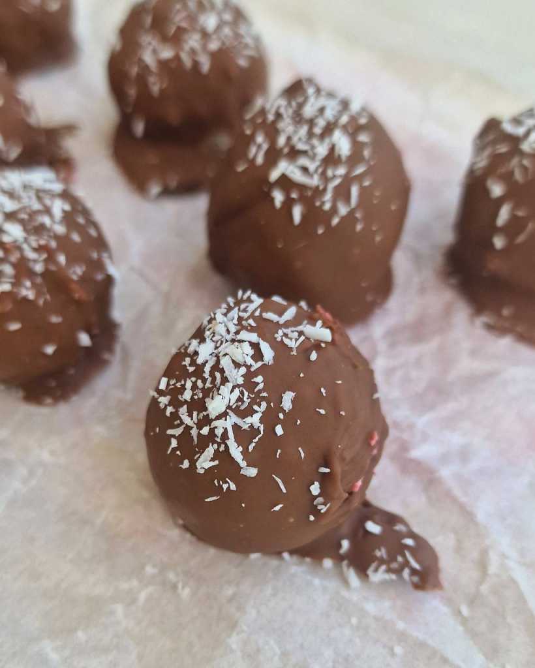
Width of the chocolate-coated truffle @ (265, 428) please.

3.2 centimeters.

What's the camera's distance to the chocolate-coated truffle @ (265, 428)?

14.0 centimeters.

